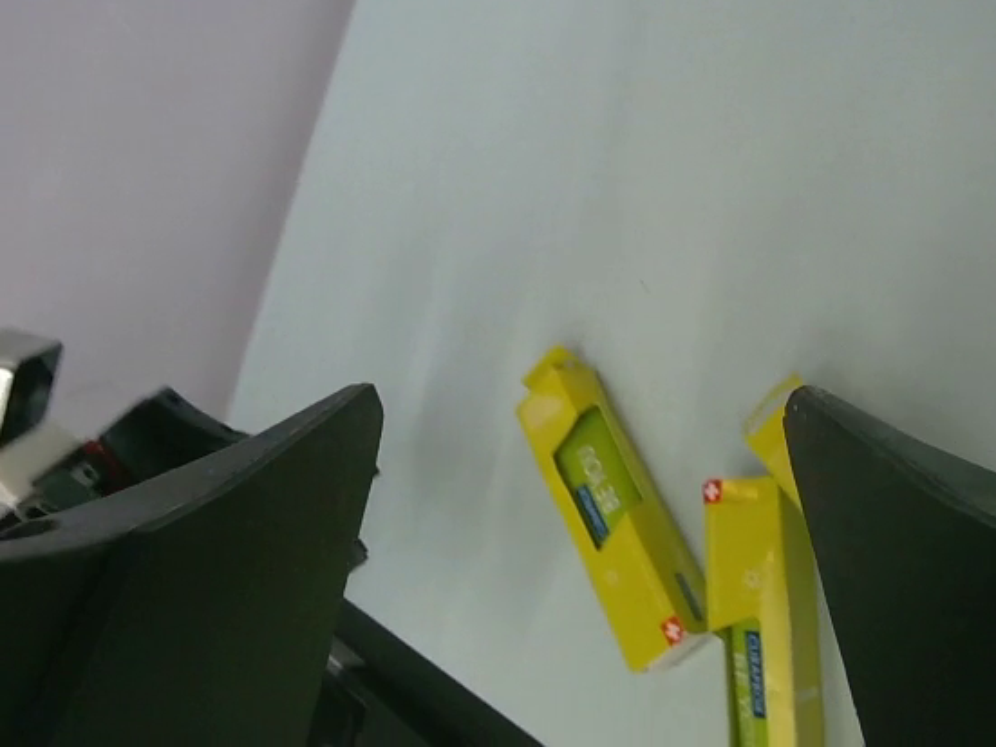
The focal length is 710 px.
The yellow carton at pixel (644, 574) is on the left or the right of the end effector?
right
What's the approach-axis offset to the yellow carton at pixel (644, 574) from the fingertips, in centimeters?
About 3.2 cm, forward only.
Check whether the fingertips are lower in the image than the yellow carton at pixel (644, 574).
No.
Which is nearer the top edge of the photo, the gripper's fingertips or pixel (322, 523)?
The gripper's fingertips are nearer the top of the photo than pixel (322, 523).
